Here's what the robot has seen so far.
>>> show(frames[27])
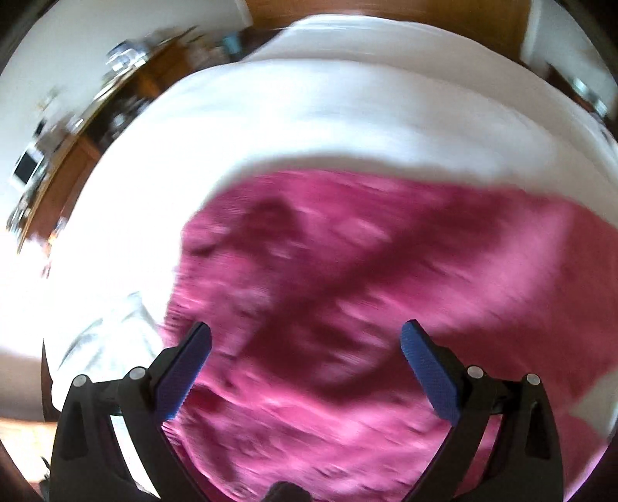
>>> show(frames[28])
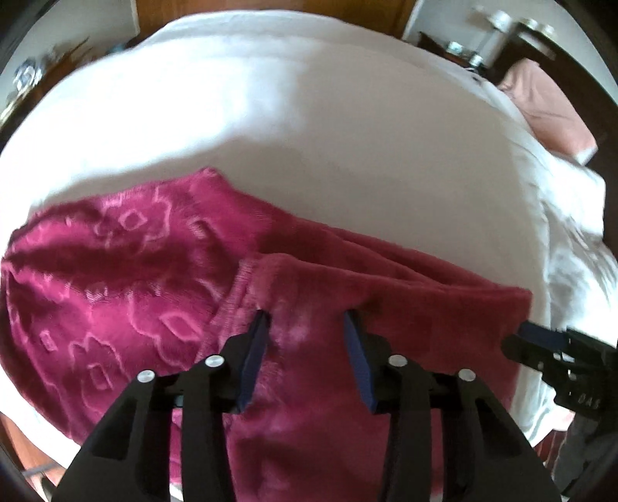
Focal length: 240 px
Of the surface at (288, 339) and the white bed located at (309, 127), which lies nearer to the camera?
The closer one is the surface at (288, 339).

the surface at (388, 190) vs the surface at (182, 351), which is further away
The surface at (388, 190) lies farther out.

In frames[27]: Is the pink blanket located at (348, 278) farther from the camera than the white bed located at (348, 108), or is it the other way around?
The white bed is the more distant one.

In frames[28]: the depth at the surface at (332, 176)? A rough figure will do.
Its depth is about 0.25 metres.

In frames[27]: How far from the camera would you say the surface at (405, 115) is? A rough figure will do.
0.21 metres, roughly.

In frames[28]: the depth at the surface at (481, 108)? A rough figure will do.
Around 0.34 metres.

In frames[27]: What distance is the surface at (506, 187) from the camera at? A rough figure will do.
Estimated at 0.17 metres.

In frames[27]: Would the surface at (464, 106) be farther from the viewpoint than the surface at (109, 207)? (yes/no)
no

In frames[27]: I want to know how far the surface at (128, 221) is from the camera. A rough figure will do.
Maybe 0.26 metres.

